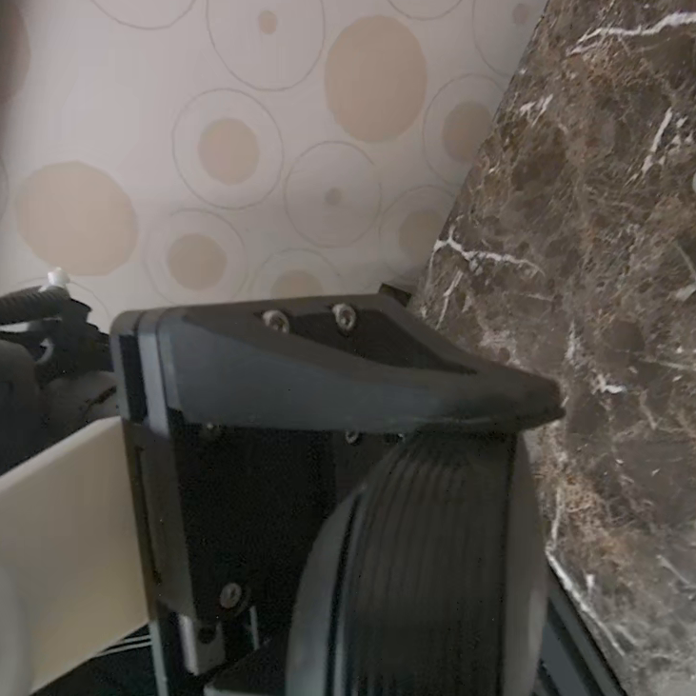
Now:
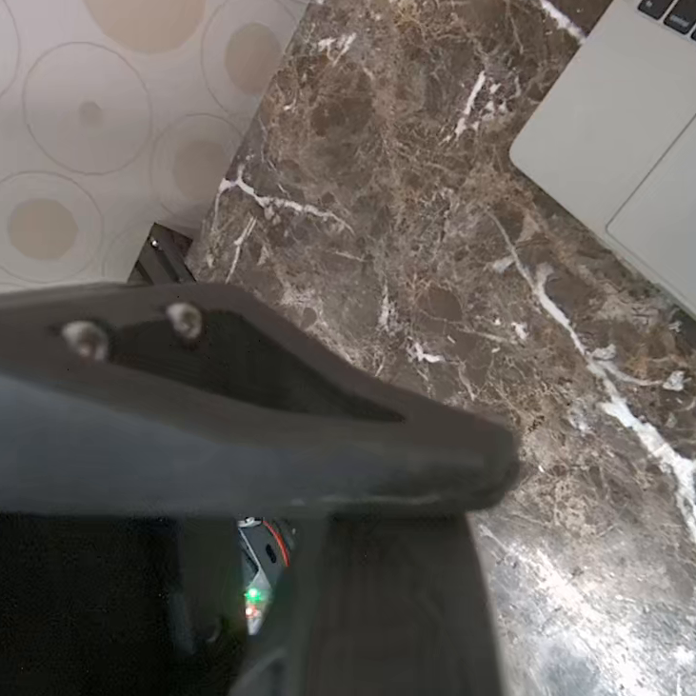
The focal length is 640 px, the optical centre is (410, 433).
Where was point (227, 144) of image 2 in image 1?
[442, 209]
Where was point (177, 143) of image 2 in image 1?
[402, 213]
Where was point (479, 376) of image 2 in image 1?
[660, 405]
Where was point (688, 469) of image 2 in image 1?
out of view
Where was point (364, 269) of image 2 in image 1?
[553, 308]
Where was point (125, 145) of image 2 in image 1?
[359, 220]
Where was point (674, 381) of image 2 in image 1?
out of view
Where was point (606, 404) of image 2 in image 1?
out of view
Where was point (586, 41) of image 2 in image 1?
out of view
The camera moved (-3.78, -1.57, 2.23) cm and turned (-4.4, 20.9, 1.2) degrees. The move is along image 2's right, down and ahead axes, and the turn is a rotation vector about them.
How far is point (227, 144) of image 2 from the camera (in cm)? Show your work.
In image 1: (442, 209)
Lens distortion: small, but non-square pixels can throw off triangulation
Depth ≈ 63.4 cm
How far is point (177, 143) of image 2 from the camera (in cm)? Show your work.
In image 1: (402, 213)
Lens distortion: small, but non-square pixels can throw off triangulation
Depth ≈ 60.8 cm
